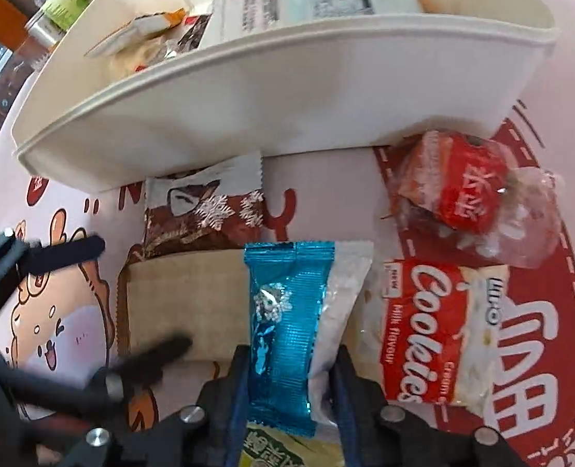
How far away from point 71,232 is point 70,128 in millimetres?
123

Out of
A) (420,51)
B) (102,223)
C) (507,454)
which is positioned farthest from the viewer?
(102,223)

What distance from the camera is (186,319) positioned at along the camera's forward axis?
14.8 cm

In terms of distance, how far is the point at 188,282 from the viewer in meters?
0.152

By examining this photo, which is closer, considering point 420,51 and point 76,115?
point 420,51

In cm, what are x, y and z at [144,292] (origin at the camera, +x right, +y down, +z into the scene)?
(-7.8, 3.0, 15.7)

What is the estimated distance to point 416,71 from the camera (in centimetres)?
10.0

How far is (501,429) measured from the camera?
0.100 metres

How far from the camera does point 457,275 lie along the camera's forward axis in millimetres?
125

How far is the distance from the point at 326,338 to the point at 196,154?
4.87 inches

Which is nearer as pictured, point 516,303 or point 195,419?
point 195,419

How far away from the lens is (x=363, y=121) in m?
0.138

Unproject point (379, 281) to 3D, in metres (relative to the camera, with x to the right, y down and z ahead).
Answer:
(0.041, 0.021, 0.136)

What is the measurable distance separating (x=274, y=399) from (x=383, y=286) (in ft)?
0.223

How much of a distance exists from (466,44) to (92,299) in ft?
0.814

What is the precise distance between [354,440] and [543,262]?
0.421 ft

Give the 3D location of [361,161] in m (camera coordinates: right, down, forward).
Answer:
(0.039, -0.039, 0.162)

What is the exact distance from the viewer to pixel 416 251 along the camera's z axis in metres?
0.140

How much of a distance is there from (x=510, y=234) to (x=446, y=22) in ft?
0.306

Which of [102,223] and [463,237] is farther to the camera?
[102,223]

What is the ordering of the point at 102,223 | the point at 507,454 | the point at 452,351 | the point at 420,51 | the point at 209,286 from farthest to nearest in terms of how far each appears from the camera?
the point at 102,223 → the point at 209,286 → the point at 452,351 → the point at 420,51 → the point at 507,454

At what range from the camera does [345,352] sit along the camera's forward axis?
0.107m

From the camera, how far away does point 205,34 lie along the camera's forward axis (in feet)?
0.420
